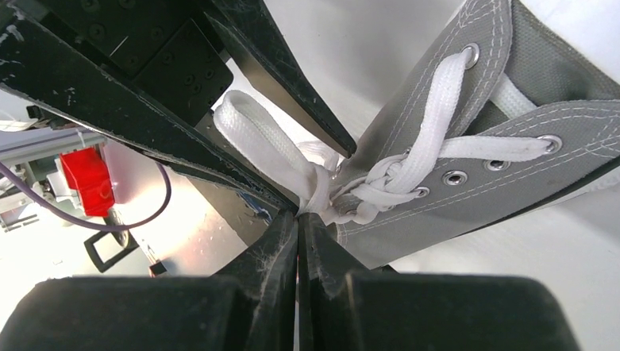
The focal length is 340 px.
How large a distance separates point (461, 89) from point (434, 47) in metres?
0.026

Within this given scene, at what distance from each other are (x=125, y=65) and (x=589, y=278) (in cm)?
22.6

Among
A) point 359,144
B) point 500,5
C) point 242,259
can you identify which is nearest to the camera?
point 242,259

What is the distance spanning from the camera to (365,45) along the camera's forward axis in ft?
0.678

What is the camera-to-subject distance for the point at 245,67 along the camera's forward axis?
151 millimetres

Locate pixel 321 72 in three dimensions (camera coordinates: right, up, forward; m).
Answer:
(0.008, 0.072, 0.240)

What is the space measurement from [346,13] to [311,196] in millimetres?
129

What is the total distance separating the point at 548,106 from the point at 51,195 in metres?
1.630

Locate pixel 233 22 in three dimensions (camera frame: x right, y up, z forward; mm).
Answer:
(-27, 55, 122)

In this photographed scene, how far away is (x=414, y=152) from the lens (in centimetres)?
13.5

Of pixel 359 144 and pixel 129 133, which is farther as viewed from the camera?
pixel 359 144

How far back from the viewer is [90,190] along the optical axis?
88.7cm

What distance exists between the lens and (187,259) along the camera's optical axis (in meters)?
0.637

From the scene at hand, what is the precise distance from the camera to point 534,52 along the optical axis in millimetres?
113

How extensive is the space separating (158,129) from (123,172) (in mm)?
768

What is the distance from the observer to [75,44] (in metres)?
0.112

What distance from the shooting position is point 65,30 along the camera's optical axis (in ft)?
0.351

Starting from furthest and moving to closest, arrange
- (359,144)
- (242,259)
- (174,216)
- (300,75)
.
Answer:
(174,216) > (359,144) > (300,75) > (242,259)

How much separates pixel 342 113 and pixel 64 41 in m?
0.169

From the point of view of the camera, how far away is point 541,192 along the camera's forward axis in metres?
0.136

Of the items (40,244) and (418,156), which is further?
(40,244)

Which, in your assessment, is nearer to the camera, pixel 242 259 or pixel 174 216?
pixel 242 259

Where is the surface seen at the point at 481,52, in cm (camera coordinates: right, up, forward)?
(6.1, 4.4, 12.2)
